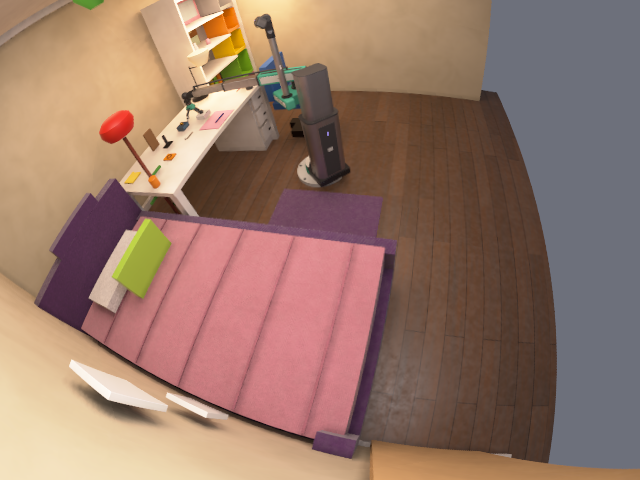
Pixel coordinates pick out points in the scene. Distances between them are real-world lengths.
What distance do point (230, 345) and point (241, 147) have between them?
8.373 ft

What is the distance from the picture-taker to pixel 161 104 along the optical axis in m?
2.94

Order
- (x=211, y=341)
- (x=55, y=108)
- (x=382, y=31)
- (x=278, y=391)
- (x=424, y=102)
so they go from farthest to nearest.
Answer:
(x=424, y=102) → (x=382, y=31) → (x=55, y=108) → (x=211, y=341) → (x=278, y=391)

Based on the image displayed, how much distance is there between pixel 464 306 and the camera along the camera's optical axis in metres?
1.86

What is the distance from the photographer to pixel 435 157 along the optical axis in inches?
108.23

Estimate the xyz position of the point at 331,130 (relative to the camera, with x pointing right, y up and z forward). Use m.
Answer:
(0.091, 0.871, 2.223)

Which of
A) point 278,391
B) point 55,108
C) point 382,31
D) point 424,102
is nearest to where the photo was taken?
point 278,391

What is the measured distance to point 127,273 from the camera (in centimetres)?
149.4

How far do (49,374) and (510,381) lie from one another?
223.4 centimetres

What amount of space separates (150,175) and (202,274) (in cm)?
97.1

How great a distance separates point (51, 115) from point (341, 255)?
2.76m

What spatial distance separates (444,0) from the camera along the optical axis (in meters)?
2.35

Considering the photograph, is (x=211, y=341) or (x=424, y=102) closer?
(x=211, y=341)

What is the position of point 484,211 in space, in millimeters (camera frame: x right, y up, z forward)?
(1439, 249, 2282)

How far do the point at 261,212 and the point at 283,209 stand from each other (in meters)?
0.22

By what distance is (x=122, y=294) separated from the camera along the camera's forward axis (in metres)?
1.64

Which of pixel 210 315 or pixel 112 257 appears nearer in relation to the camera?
pixel 210 315

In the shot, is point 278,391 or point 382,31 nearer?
point 278,391

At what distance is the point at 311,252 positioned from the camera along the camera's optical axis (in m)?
1.63

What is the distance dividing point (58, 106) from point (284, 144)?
2.49 meters

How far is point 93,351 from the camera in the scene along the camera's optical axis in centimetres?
110.8

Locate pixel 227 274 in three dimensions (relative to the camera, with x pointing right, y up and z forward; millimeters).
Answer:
(-537, -200, 1639)

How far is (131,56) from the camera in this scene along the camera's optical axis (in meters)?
2.30
